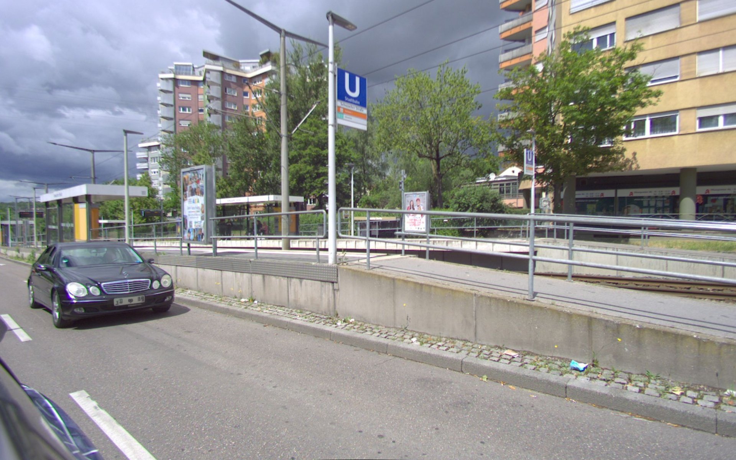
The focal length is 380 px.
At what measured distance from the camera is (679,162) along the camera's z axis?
66.4 feet

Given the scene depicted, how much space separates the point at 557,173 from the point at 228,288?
19489 mm

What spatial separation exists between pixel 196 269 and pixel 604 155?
23.3 meters

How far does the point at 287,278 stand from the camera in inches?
269

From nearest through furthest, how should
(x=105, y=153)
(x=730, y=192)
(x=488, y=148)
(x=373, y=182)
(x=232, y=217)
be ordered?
(x=232, y=217) < (x=730, y=192) < (x=488, y=148) < (x=105, y=153) < (x=373, y=182)

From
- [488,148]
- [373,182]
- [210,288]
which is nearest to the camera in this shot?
[210,288]

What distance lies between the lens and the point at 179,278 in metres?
9.92

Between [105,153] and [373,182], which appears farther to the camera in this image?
[373,182]

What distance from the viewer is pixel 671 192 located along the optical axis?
23.3 meters

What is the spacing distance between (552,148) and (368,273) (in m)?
18.0

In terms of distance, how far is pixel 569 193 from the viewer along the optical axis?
24339mm

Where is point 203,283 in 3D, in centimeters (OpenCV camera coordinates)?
(-373, 126, 898)

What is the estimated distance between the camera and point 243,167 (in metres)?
48.2

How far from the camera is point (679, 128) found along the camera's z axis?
20337mm

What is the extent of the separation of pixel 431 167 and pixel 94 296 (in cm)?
3772

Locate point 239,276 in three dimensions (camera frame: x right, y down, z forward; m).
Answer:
(-2.55, 0.96, 7.91)

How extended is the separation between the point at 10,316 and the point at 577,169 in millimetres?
22587

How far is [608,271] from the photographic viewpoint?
1173 centimetres

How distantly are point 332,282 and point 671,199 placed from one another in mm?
26506

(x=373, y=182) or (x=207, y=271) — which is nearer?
(x=207, y=271)

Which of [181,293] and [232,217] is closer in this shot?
[232,217]

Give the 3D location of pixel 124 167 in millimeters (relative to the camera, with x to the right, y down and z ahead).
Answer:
(-7965, -1993, 12833)

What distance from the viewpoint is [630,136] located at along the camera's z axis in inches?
860
